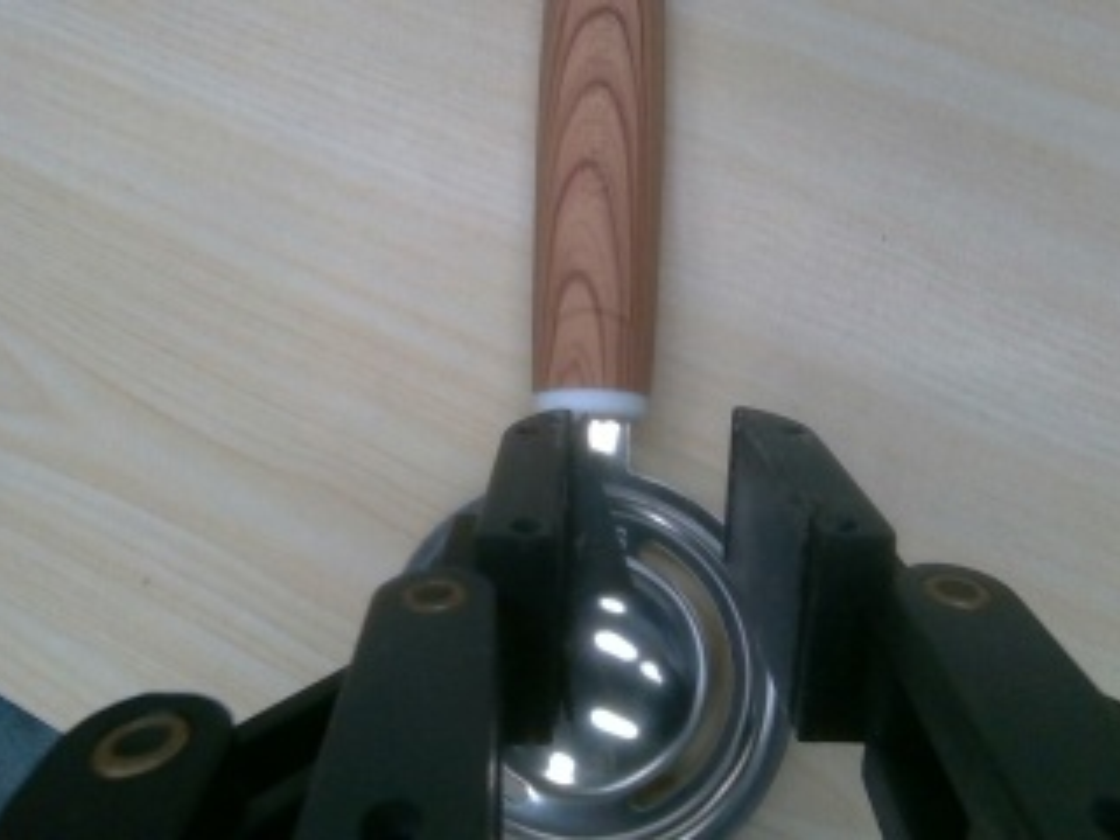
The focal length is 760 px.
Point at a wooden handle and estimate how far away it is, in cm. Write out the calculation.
Location: (596, 78)
Edges: (536, 194), (659, 198)
Apparent size = √((659 − 536)² + (198 − 194)²) = 123 px
Actual size ≈ 2.4 cm
Distance = focal length × actual size ÷ apparent size = 760 × 2.4 ÷ 123 = 14.8 cm
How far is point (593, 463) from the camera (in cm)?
12.7
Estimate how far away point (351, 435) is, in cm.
16.5
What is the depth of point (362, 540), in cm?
16.4
